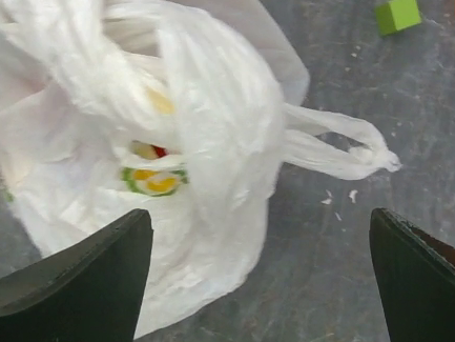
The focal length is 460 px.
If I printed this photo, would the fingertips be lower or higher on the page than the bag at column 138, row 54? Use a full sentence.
The fingertips are lower in the photo.
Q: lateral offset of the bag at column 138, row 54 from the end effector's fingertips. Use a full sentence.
The lateral offset of the bag at column 138, row 54 from the gripper fingertips is 44 mm to the left.
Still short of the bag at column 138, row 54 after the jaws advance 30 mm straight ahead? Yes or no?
yes
